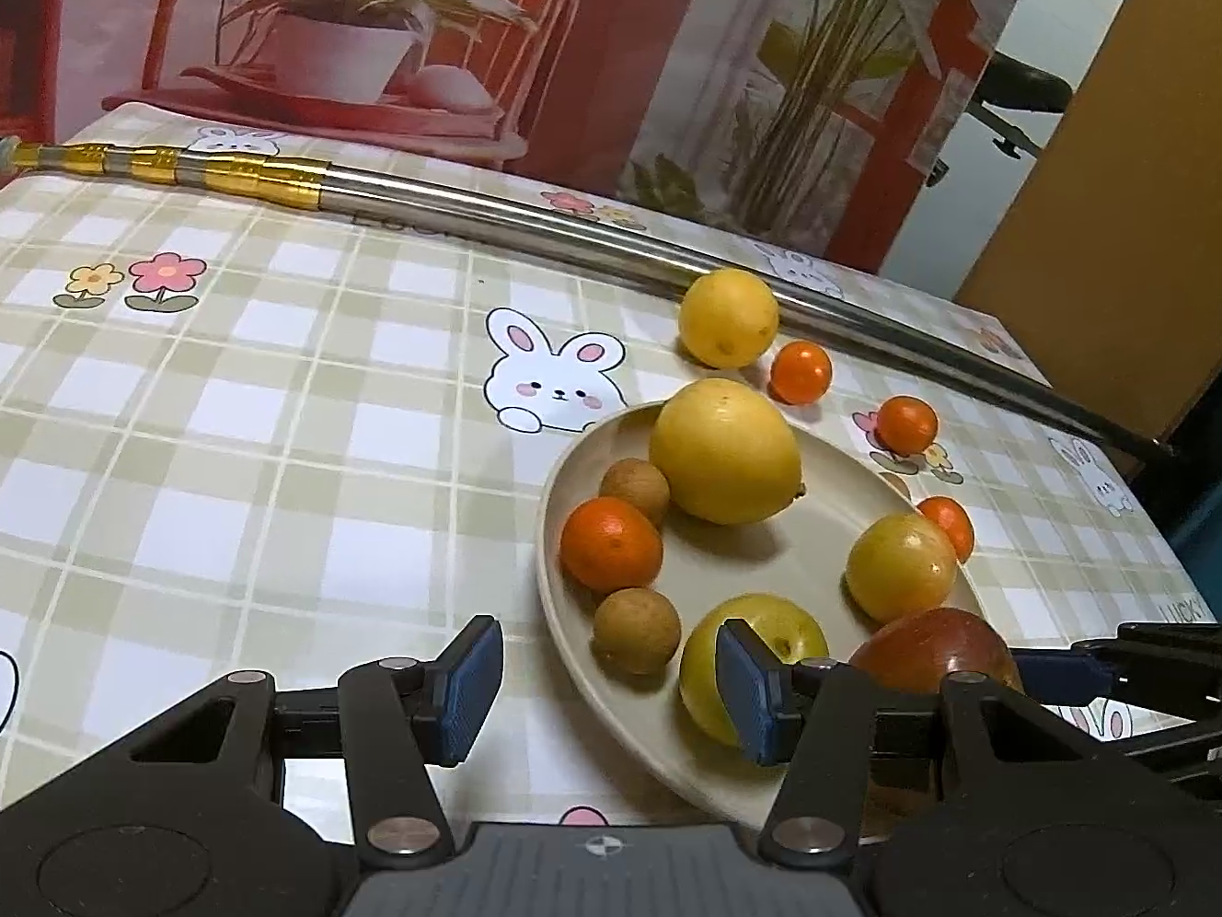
Would the left-right distance between the large lemon at [723, 450] and the long metal rod at [309, 184] start shrinking if the large lemon at [723, 450] rolled toward the right of the picture?
No
Which way should the wrist shift in the image, right or left, to go from hovering above the long metal rod at [309, 184] to hovering above the large lemon at [723, 450]?
Right
If x were measured rightward from the left edge, which of the apple at [923, 645] and the image centre would have the higher x, the centre or the object?
The object
Is the apple at [923, 645] closest to the left or right edge of the photo?
Right
